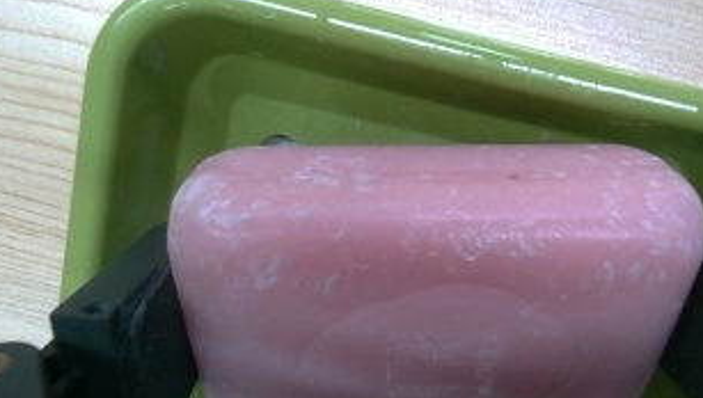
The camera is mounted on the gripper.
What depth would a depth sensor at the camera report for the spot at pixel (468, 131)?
107 mm
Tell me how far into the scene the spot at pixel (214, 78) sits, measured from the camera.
106 mm
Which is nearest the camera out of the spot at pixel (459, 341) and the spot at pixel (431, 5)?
the spot at pixel (459, 341)
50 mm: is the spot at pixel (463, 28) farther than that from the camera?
yes
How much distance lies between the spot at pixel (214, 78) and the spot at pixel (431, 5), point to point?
51 mm
